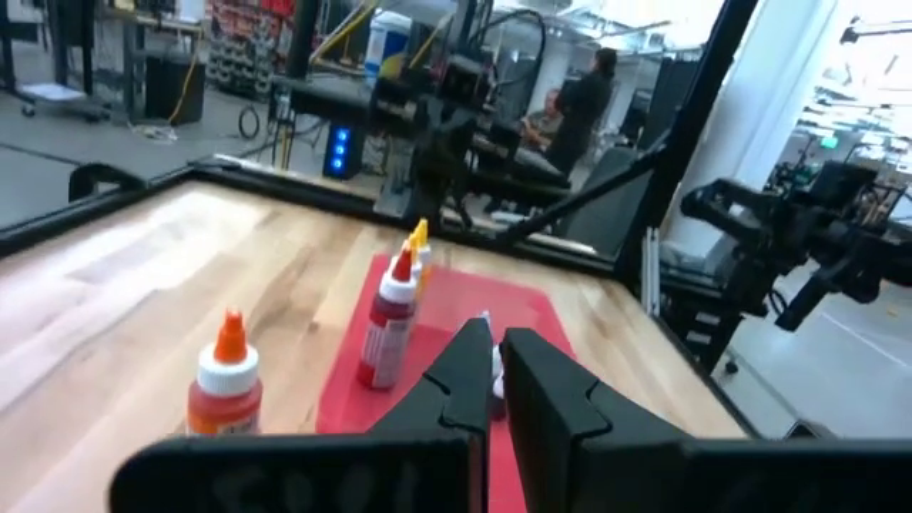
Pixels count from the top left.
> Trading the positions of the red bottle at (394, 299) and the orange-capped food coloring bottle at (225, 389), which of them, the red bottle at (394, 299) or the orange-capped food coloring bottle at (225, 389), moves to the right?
the orange-capped food coloring bottle
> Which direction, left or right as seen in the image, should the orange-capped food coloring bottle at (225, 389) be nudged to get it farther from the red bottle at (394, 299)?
left
